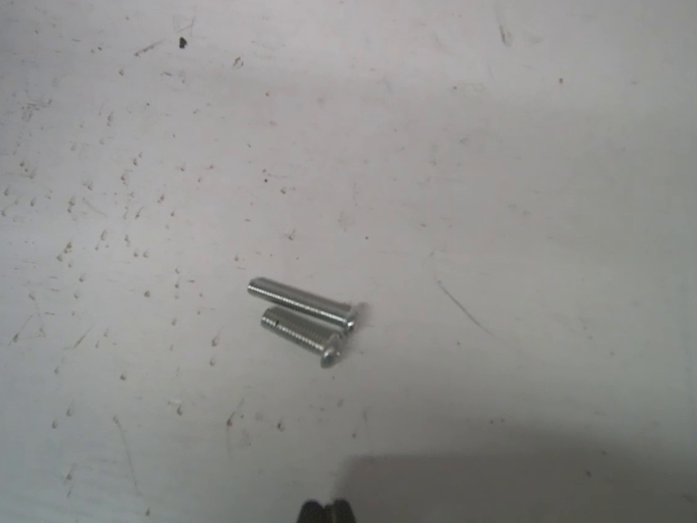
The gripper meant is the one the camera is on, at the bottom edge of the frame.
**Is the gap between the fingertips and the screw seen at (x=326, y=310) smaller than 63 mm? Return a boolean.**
True

